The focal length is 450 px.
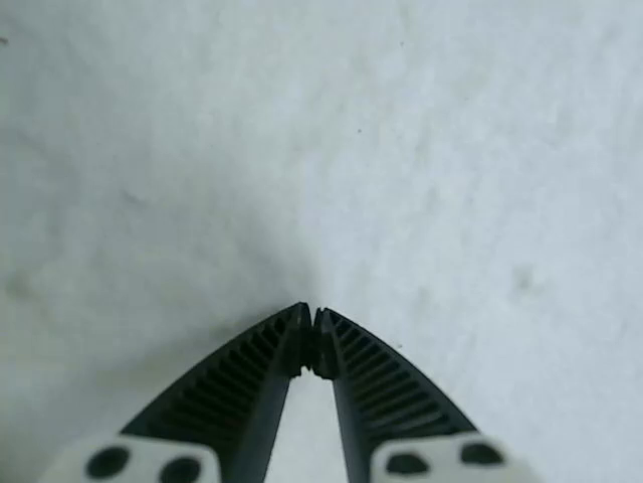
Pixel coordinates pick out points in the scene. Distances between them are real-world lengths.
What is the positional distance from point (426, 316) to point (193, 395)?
0.075 m

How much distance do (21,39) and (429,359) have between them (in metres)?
0.140

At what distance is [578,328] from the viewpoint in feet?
0.502

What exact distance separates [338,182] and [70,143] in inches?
2.72

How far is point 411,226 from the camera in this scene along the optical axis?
0.442 ft

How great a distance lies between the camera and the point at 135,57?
11.5 centimetres

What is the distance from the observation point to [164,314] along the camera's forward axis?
4.80 inches

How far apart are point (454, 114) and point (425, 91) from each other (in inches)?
0.44

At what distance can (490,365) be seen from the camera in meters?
0.147

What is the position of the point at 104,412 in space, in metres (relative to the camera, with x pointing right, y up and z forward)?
(-0.061, -0.045, 0.121)

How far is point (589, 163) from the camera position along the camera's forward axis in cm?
14.6

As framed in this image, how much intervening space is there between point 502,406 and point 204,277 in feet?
0.342

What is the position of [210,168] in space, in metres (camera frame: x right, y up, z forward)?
(-0.033, 0.020, 0.121)

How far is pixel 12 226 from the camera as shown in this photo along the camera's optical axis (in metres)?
0.113

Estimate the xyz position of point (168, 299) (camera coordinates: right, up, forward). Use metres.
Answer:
(-0.044, -0.015, 0.122)

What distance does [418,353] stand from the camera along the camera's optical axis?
5.54 inches

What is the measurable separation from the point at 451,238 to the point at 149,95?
0.094 metres

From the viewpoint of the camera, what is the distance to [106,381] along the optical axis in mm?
120
